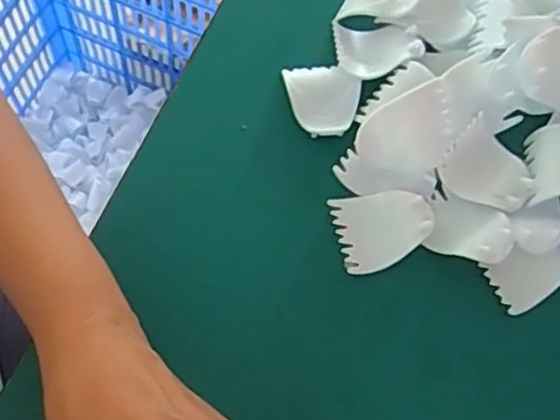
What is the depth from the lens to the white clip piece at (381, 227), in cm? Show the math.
Edges: (338, 241), (434, 216)
Actual size across the line of sight ≈ 4.8 cm
Apparent size = √((434 - 338)² + (241 - 216)²) = 99 px
Focal length ≈ 660 px
Distance from the camera = focal length · actual size / apparent size = 660 · 4.8 / 99 = 32.0 cm
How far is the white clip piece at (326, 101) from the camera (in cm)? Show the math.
Edges: (283, 83), (361, 83)
Actual size across the line of sight ≈ 4.1 cm
Apparent size = 361 - 283 = 78 px
Distance from the camera = focal length · actual size / apparent size = 660 · 4.1 / 78 = 34.7 cm
